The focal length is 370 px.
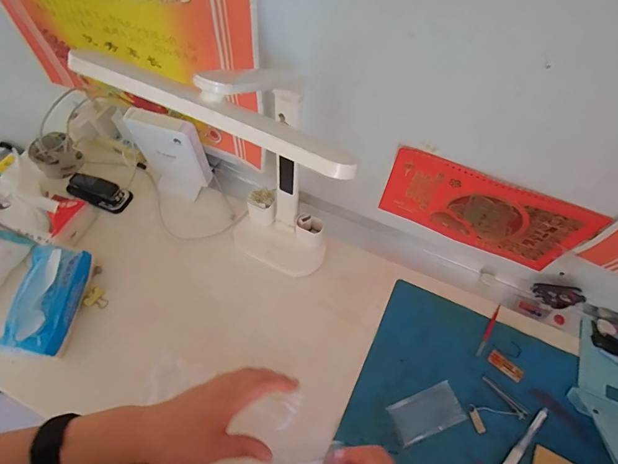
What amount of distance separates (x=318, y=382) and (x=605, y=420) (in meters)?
0.396

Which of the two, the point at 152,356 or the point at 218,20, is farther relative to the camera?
the point at 152,356

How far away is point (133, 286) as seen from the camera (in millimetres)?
613

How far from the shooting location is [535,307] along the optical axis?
62.6 cm

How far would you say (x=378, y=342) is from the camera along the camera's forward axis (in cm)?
58.7

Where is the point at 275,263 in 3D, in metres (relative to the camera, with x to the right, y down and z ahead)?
(-0.059, 0.055, 0.641)

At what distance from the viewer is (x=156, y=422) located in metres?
0.338

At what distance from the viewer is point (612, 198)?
1.412 feet

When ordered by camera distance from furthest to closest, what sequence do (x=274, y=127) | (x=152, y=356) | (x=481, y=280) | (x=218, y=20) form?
(x=481, y=280)
(x=152, y=356)
(x=218, y=20)
(x=274, y=127)

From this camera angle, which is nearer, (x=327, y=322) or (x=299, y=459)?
(x=299, y=459)

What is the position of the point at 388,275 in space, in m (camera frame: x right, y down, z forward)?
(0.140, 0.077, 0.644)

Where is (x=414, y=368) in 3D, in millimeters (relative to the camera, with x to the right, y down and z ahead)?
(163, 211, 568)

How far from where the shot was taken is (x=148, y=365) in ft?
1.854

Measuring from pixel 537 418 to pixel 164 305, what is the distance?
0.591 m

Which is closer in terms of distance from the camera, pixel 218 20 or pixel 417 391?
pixel 218 20

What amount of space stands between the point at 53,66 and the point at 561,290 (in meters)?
0.968

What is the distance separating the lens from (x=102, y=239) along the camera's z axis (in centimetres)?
66.7

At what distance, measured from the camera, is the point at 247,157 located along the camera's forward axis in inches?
25.60

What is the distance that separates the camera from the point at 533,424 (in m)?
0.529

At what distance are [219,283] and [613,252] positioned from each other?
0.574m

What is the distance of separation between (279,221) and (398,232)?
8.66 inches

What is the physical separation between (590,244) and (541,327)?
187mm

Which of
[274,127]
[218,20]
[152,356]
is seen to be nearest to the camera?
[274,127]
